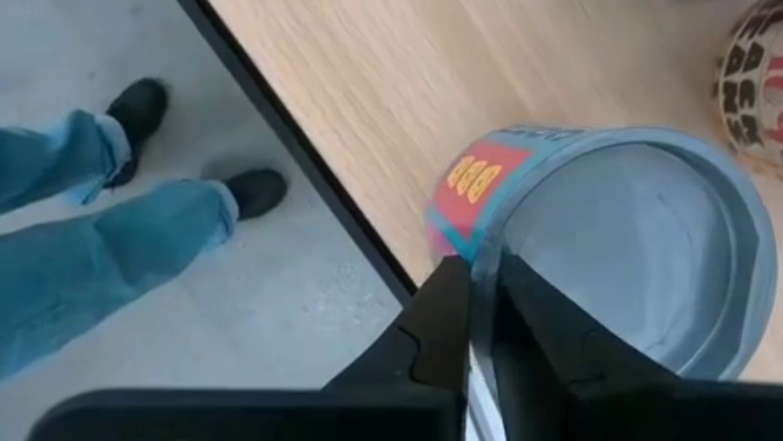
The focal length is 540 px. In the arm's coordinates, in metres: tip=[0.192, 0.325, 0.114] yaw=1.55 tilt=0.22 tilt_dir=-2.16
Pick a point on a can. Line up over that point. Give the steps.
Can: at (625, 207)
Going straight down, the gripper lands at: (493, 195)
Error right in the picture ≈ 0.033 m
Error up in the picture ≈ 0.011 m, ignoring height (the point only appears below the landing spot because of the viewpoint)
Picture right, in the arm's axes = (cos(yaw), sin(yaw)) = (cos(1.55), sin(1.55)) = (0.021, 1.000)
Picture up, in the arm's axes = (-sin(yaw), cos(yaw)) = (-1.000, 0.021)
Move = error right · picture right + error up · picture up = 0.033 · (0.021, 1.000) + 0.011 · (-1.000, 0.021) = (-0.010, 0.033) m
Goal = tip + move = (0.192, 0.325) + (-0.010, 0.033) = (0.182, 0.358) m
Distance to move = √((-0.010)² + 0.033²) = 0.034 m
Lined up to begin with (within 0.02 m)? 0.034 ≥ 0.02, so no
